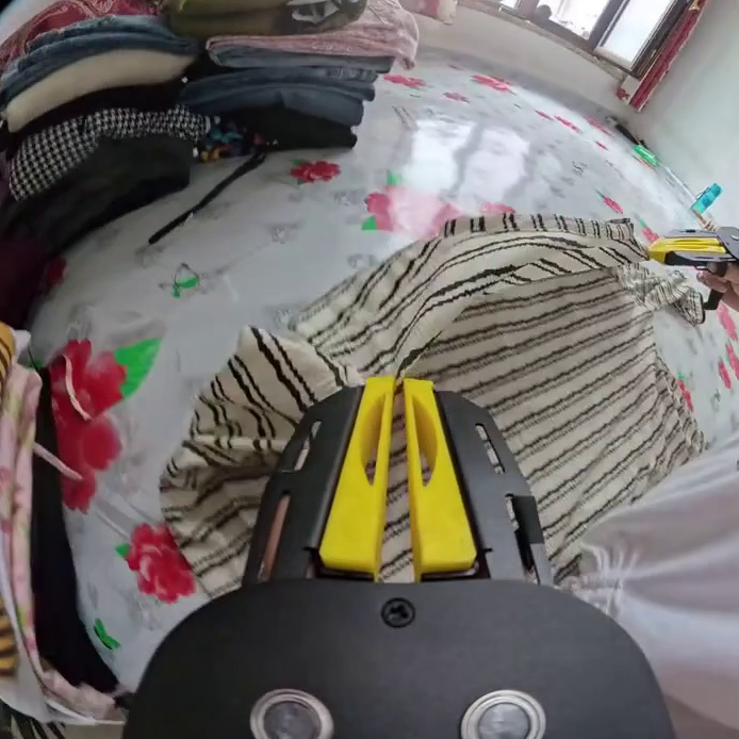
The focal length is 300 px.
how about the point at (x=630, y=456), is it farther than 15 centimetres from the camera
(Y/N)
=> Y.
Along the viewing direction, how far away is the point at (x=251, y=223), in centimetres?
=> Around 42.2 centimetres.
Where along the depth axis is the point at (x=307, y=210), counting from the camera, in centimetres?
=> Around 44.4 centimetres.
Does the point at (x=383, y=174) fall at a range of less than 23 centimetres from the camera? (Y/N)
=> N.
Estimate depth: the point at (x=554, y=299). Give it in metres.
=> Around 0.382 metres.
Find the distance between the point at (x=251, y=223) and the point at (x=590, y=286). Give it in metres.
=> Around 0.564 metres.
